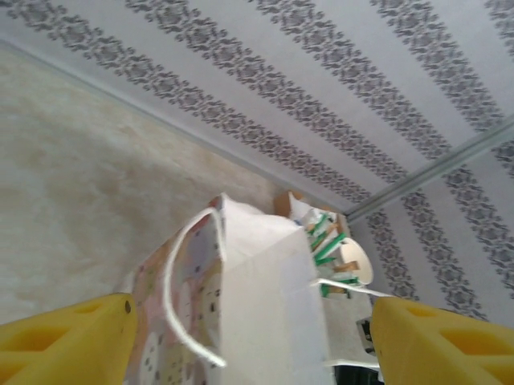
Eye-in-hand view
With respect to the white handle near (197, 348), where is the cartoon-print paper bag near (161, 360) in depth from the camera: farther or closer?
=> Farther
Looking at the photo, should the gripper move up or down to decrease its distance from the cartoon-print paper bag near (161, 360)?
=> Down
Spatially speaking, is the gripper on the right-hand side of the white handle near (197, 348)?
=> Yep
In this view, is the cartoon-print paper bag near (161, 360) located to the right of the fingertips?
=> Nope
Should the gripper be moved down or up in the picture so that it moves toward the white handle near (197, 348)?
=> Down
